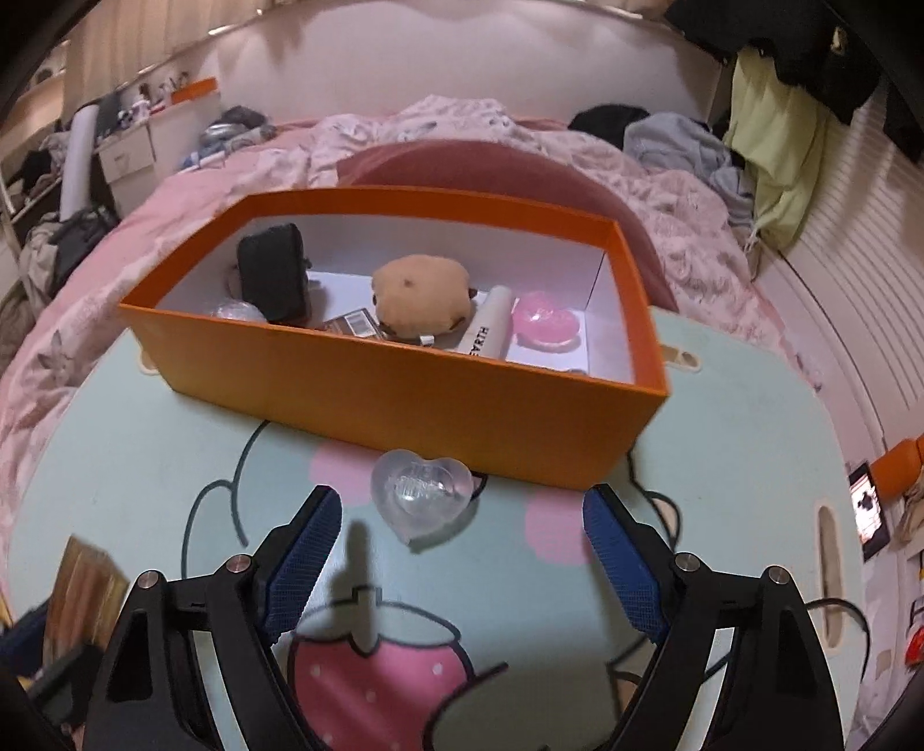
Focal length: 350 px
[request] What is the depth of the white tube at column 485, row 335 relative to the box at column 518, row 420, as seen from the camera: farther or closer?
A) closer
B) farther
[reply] B
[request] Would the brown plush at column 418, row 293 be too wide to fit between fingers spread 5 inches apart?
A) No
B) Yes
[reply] A
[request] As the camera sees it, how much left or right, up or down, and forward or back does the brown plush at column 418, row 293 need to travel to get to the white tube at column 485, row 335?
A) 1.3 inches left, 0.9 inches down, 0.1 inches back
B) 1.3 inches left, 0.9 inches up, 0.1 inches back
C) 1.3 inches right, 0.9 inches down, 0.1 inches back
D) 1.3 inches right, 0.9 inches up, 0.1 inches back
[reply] C
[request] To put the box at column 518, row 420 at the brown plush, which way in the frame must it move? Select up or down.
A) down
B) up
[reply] B
